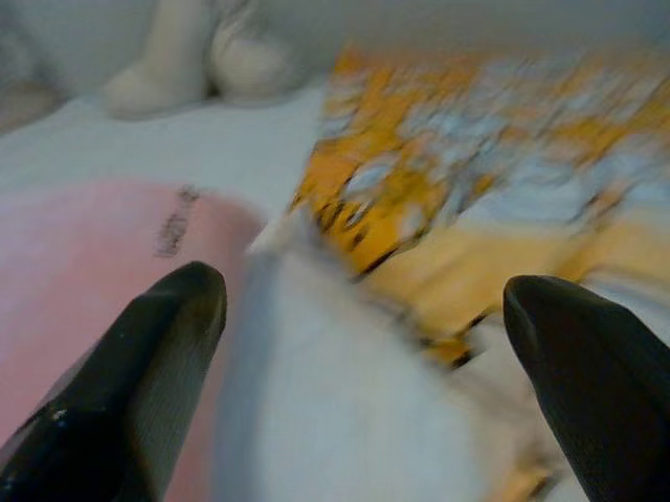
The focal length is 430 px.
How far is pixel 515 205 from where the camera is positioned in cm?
49.3

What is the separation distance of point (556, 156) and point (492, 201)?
0.607ft

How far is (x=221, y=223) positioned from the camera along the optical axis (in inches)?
13.53

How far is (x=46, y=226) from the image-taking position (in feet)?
0.867

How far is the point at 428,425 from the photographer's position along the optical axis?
277 millimetres

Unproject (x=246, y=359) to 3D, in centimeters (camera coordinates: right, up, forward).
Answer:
(-6.7, -8.7, 34.1)

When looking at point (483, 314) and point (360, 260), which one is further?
point (360, 260)

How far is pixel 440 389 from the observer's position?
0.980 feet

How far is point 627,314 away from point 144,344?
0.081 m

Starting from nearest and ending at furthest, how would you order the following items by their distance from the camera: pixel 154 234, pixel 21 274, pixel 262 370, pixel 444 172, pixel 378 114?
pixel 21 274 < pixel 154 234 < pixel 262 370 < pixel 444 172 < pixel 378 114

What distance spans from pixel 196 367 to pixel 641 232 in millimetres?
346

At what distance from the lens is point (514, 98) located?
0.884 m

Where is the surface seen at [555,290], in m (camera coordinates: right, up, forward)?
(0.046, -0.008, 0.088)

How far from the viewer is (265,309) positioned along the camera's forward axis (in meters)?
0.391

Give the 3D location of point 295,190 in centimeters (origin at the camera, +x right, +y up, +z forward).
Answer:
(-4.8, 7.9, 58.6)

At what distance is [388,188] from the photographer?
543 mm

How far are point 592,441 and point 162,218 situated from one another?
0.284 meters

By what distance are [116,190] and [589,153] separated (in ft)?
2.020

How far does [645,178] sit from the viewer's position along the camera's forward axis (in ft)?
1.723

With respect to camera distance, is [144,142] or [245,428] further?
[144,142]

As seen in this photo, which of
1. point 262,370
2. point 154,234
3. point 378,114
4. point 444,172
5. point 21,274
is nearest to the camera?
point 21,274

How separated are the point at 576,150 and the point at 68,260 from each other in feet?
2.147

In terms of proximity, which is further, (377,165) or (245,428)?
(377,165)
